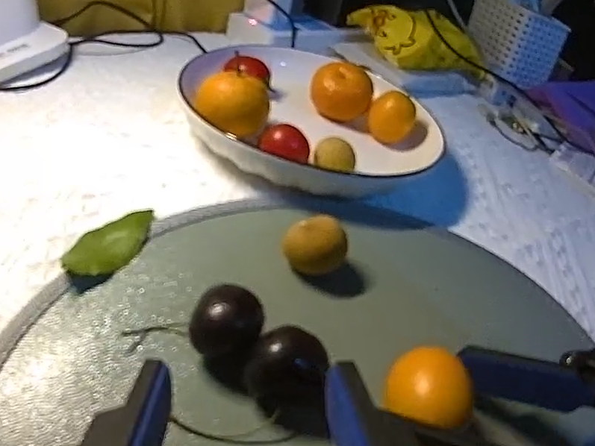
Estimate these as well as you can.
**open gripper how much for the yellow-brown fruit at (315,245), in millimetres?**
roughly 29 mm

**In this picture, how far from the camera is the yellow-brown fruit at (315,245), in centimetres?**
roughly 18.8 cm

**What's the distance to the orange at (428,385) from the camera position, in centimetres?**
roughly 13.9 cm

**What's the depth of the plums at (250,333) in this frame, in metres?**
roughly 0.154 m

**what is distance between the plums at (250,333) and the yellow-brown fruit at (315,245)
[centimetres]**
roughly 5.4 cm

